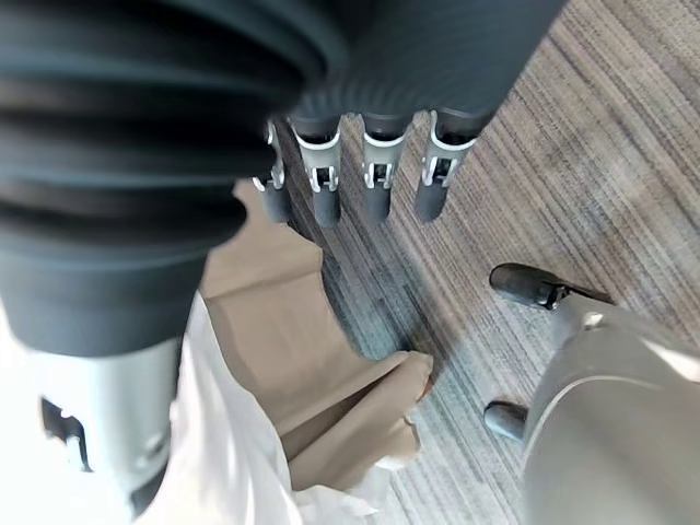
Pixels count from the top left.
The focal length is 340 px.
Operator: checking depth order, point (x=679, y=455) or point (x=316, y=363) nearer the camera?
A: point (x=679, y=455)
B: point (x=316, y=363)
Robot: A
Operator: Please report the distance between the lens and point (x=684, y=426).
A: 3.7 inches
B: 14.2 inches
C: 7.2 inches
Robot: C
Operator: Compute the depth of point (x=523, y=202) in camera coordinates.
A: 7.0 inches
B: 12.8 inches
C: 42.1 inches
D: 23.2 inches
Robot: D
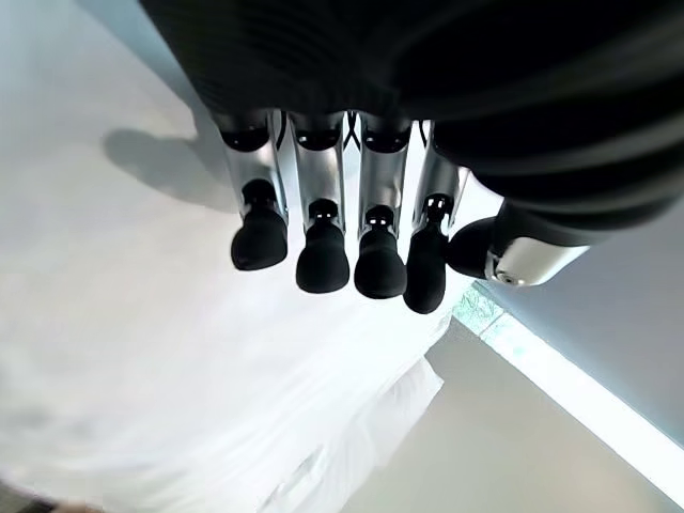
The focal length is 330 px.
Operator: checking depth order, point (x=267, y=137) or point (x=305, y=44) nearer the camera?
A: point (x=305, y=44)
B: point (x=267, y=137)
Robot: A
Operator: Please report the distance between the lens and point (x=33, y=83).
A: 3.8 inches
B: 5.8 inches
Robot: A
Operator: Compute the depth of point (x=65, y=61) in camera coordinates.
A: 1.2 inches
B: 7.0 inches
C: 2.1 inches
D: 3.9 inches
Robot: D
